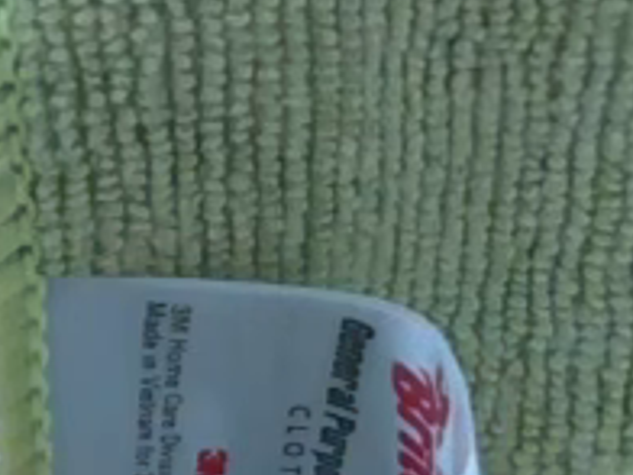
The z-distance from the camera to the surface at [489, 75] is 8.1 cm.
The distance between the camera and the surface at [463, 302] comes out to 8.5 cm.
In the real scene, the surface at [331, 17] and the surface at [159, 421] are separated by 3.4 cm, point to point.
